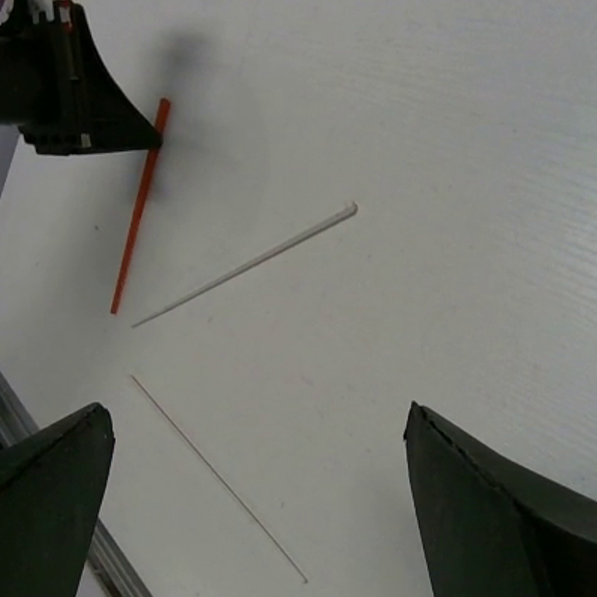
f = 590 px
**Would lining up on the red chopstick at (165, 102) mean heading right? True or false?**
False

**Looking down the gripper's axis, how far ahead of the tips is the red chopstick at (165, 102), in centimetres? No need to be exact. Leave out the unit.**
40

